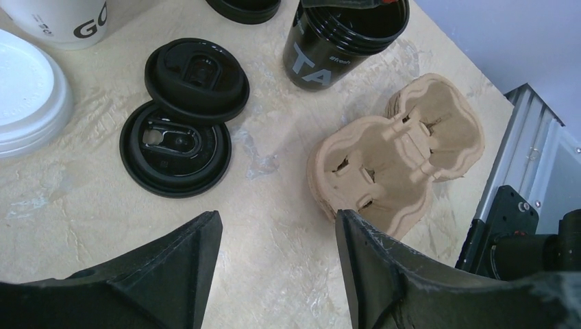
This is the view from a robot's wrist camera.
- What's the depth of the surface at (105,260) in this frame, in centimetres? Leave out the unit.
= 21.5
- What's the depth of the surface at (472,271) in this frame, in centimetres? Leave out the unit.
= 33.6
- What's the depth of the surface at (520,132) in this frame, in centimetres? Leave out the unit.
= 44.3
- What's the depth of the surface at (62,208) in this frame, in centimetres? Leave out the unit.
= 21.3
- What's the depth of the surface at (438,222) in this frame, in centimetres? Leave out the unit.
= 34.4
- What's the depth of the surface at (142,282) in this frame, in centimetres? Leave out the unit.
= 7.4
